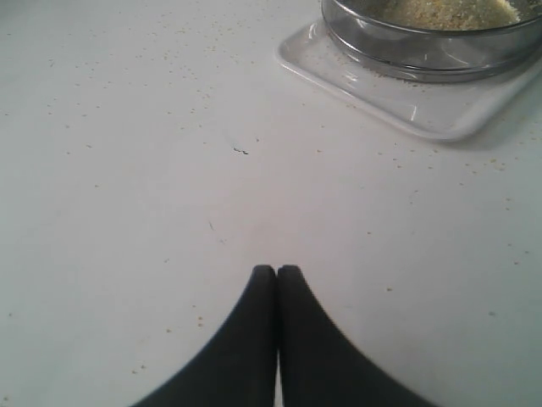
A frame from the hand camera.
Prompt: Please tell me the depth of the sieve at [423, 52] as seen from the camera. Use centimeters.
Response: 31.6 cm.

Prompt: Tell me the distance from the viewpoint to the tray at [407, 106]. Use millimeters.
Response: 323 mm.

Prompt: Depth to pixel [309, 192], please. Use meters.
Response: 0.274 m.

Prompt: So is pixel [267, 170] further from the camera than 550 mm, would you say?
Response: No.

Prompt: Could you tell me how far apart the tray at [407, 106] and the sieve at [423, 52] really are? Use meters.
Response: 0.041 m.

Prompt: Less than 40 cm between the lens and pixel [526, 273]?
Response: Yes.

